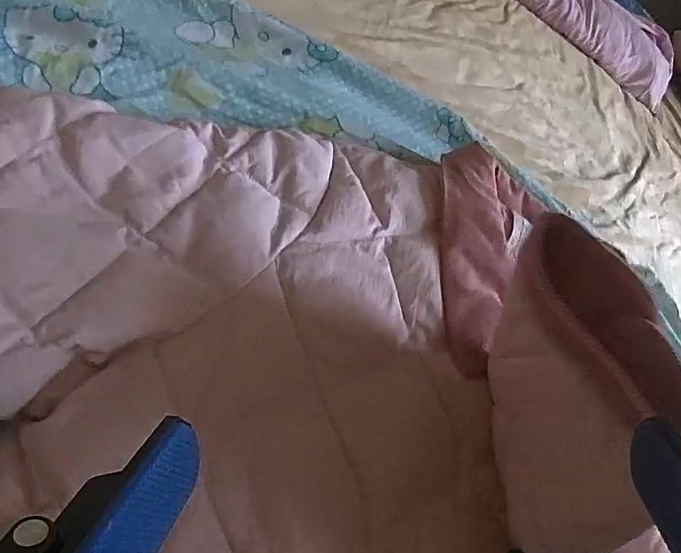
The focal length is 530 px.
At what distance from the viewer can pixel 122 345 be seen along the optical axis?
200 mm

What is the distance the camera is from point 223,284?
24.2 cm

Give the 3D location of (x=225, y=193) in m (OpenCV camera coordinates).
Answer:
(-0.061, -0.043, 0.269)

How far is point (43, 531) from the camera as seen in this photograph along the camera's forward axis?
6.9 centimetres

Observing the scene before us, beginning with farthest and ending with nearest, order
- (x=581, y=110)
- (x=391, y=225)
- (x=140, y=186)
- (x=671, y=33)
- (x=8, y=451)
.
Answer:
(x=671, y=33)
(x=581, y=110)
(x=391, y=225)
(x=140, y=186)
(x=8, y=451)

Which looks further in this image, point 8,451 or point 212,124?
point 212,124

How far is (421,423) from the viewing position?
266mm

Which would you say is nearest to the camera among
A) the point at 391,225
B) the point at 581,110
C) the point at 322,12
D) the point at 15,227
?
the point at 15,227

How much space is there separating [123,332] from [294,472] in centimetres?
9.2

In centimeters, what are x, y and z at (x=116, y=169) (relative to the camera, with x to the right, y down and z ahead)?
(-11.2, -5.2, 24.1)

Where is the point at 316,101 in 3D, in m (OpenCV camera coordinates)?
(-0.020, -0.131, 0.383)

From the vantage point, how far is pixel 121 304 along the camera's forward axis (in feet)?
0.68

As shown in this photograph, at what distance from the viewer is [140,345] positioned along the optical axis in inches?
8.09

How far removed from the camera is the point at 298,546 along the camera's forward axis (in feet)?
0.65

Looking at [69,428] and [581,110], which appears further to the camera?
[581,110]

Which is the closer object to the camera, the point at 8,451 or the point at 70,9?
the point at 8,451

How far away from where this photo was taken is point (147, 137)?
10.14 inches

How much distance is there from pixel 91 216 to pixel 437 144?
0.31 m

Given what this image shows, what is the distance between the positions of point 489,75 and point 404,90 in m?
0.24

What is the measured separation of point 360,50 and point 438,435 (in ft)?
1.24

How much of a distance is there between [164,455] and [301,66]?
1.204ft

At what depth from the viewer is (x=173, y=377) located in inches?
8.13

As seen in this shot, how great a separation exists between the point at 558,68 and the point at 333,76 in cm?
56.4
